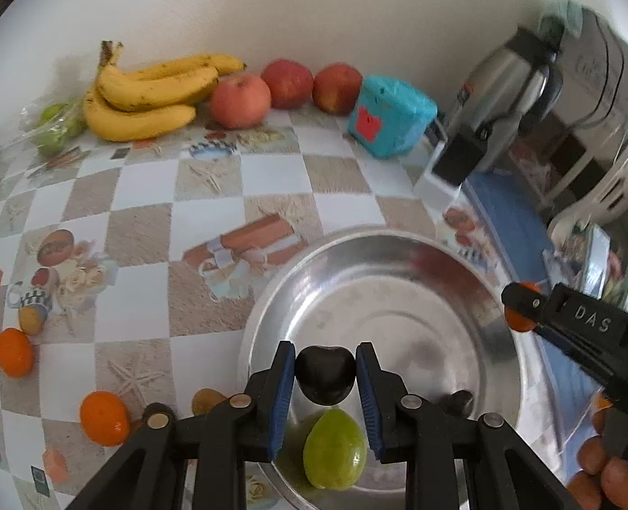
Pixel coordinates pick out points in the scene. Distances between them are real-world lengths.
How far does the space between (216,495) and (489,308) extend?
0.251m

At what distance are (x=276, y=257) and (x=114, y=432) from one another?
177 millimetres

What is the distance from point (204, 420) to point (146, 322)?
0.447 ft

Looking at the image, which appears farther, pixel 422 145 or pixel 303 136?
pixel 422 145

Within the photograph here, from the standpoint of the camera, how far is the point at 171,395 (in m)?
0.150

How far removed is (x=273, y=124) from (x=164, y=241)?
0.666ft

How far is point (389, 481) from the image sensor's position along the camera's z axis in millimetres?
144

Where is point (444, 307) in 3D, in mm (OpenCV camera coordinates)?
(118, 46, 228)

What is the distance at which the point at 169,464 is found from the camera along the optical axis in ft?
0.158

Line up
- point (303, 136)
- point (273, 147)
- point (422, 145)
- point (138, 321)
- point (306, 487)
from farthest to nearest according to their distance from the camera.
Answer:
point (422, 145) > point (303, 136) > point (273, 147) > point (138, 321) > point (306, 487)

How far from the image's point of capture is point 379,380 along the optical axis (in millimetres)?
86

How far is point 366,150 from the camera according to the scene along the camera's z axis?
1.076 ft

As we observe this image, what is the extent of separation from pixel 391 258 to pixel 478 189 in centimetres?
24.3

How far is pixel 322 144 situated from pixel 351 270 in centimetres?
17.4

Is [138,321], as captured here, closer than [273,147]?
Yes

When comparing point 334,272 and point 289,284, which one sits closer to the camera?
point 289,284

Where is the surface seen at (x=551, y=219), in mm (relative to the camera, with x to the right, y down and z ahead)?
(449, -78, 379)

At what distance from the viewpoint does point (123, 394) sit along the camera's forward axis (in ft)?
0.459

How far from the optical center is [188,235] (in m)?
0.214

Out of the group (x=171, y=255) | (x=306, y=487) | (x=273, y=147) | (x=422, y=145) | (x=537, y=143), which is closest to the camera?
(x=306, y=487)

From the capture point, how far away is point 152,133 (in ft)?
0.845

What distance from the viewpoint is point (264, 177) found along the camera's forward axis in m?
0.263

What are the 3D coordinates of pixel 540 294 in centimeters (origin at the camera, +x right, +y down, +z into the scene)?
(13.8, 2.1, 12.6)
